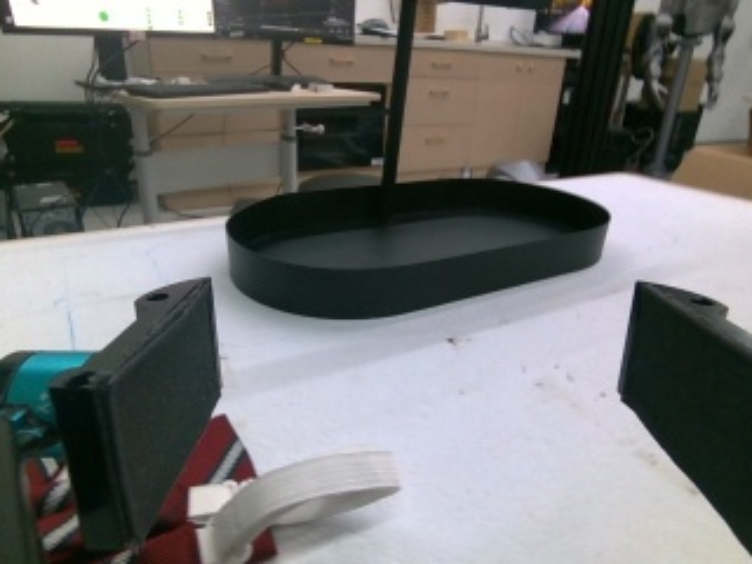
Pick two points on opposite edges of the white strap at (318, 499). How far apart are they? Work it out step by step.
Actual size ≈ 6.0 cm
Endpoints: (197, 530), (397, 480)
Apparent size = sqrt((397 - 197)^2 + (530 - 480)^2) = 206 px
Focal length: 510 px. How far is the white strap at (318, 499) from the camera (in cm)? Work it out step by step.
Distance from the camera = focal length * actual size / apparent size = 510 * 6.0 / 206 = 14.9 cm
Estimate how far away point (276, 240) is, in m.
0.39
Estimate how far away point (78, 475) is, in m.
0.06
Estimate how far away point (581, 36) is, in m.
3.43
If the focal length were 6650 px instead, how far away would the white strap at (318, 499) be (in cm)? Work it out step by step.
Distance from the camera = focal length * actual size / apparent size = 6650 * 6.0 / 206 = 193.7 cm
